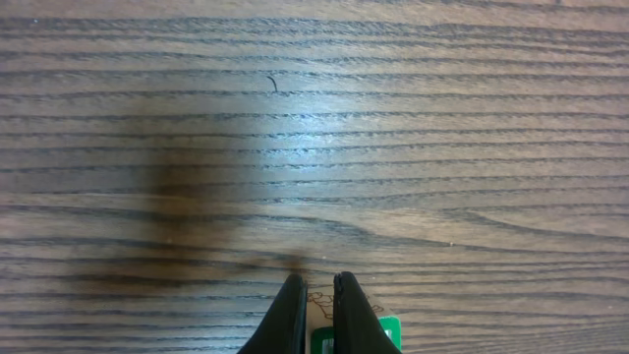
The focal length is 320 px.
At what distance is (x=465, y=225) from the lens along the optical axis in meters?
0.141

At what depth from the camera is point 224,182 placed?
0.371 ft

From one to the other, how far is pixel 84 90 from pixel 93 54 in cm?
1.2

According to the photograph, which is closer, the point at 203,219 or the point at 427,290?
the point at 203,219

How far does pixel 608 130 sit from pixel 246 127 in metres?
0.181

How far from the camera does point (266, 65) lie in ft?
0.378

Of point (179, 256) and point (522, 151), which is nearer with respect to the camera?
point (179, 256)

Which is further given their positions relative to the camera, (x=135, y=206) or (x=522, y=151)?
(x=522, y=151)

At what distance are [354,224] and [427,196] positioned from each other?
0.114 ft

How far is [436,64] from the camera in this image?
13.4 cm

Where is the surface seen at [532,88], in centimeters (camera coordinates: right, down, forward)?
(10.1, -4.2, 14.7)

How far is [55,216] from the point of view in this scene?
10.0cm

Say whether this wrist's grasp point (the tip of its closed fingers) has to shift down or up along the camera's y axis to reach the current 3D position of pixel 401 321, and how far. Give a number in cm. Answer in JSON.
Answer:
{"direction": "down", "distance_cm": 2.7}

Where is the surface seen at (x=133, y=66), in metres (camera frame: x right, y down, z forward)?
(-0.060, -0.037, 0.104)

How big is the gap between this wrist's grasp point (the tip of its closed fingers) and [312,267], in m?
0.028

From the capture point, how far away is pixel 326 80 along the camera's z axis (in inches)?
4.78

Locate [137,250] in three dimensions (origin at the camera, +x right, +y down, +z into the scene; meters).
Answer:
(-0.060, 0.024, 0.107)

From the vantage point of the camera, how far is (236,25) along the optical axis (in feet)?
0.367

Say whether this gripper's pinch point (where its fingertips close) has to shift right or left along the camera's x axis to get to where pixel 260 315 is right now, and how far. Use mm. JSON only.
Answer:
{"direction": "left", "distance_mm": 20}

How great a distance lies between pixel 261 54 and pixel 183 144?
0.139 ft

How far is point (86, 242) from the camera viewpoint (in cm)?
10.3

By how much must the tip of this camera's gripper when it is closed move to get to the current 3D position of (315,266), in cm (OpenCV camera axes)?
(0.1, 0.1, 2.8)

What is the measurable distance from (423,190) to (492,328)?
0.076 meters

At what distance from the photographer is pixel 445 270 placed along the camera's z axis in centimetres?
13.9

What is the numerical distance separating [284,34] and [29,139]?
0.089 meters
